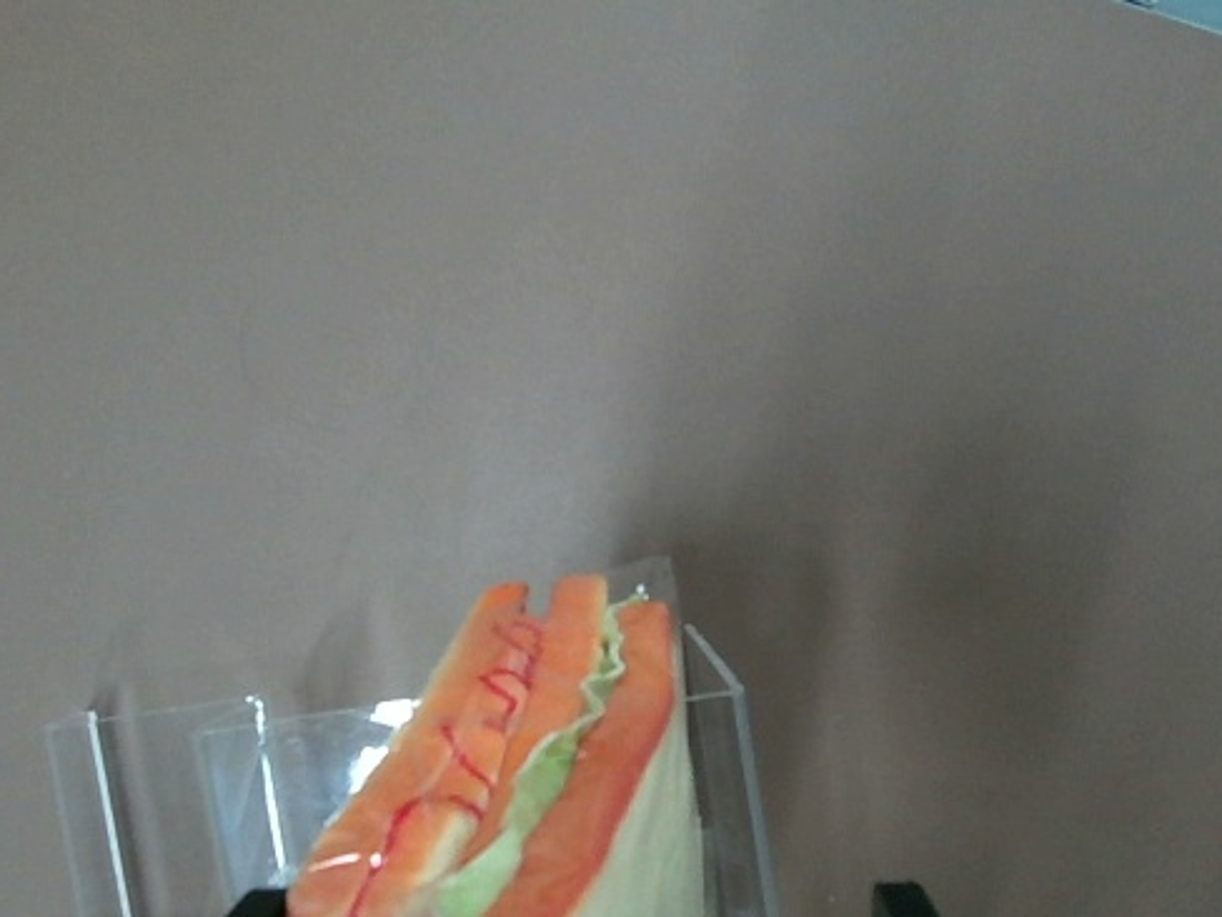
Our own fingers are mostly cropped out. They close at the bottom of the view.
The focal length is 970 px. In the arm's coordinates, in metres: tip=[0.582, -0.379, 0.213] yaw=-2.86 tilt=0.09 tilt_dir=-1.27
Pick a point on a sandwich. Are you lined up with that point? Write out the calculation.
Sandwich: pixel (512, 890)
Spot straight below the gripper: (598, 894)
Error right in the image ≈ -0.010 m
Error up in the image ≈ 0.009 m
Image right, in the arm's axes = (cos(yaw), sin(yaw)) = (cos(-2.86), sin(-2.86)) = (-0.961, -0.278)
Image up, in the arm's axes = (-sin(yaw), cos(yaw)) = (0.278, -0.961)
Move = error right × image right + error up × image up = -0.010 × (-0.961, -0.278) + 0.009 × (0.278, -0.961) = (0.012, -0.006) m
Goal = tip + move = (0.582, -0.379) + (0.012, -0.006) = (0.594, -0.385) m
Distance to move = √(0.012² + (-0.006)²) = 0.013 m
Lined up (within 0.02 m)? 0.013 < 0.02, so yes
